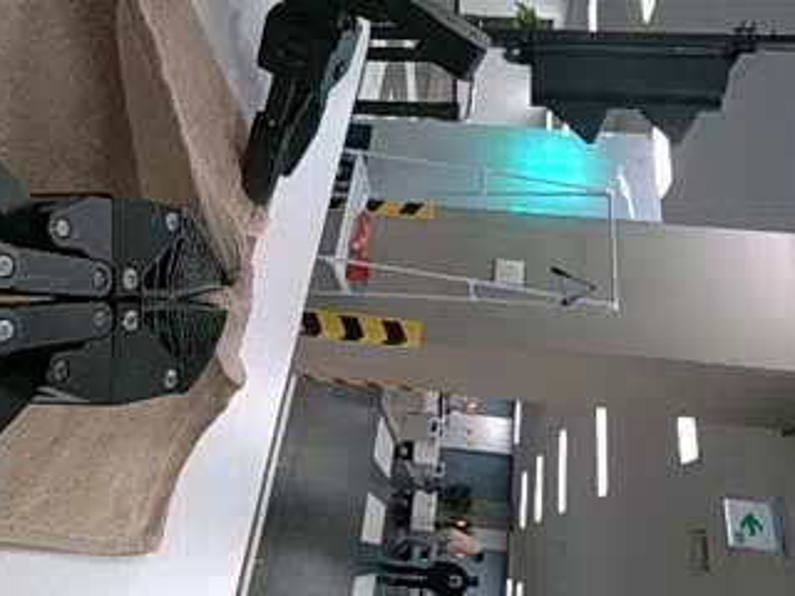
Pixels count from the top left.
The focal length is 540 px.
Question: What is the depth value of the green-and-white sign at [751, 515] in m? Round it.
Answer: 2.7 meters

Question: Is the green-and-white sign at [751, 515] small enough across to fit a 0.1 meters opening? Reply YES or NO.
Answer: NO

